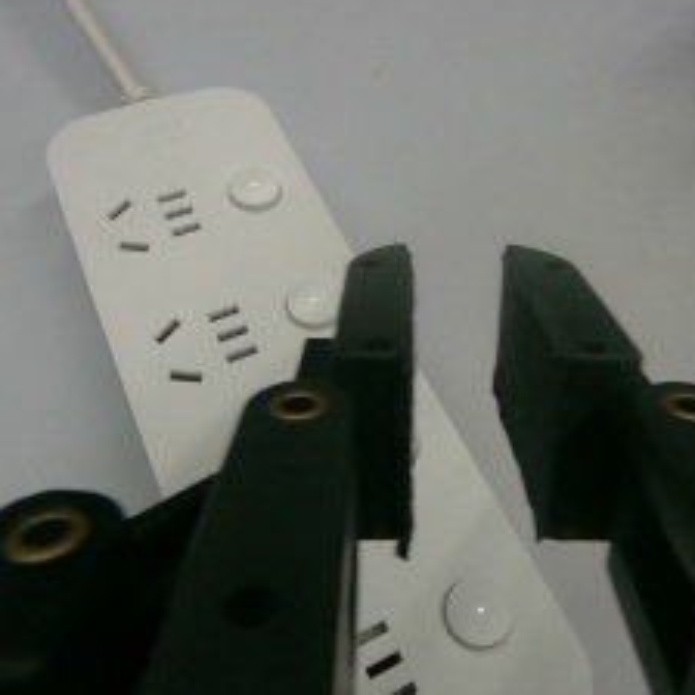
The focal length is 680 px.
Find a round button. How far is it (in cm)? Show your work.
Pixel: (476, 606)
Endpoints: (445, 614), (513, 614)
Span in pixels = 513 - 445 = 68 px
Physical span ≈ 1.5 cm
Distance from the camera = focal length * physical span / span in pixels = 680 * 1.5 / 68 = 15.0 cm
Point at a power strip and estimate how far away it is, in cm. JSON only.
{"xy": [206, 237], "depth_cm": 18.5}
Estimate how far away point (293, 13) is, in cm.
28.9
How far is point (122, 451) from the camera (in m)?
0.182
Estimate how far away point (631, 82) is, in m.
0.292
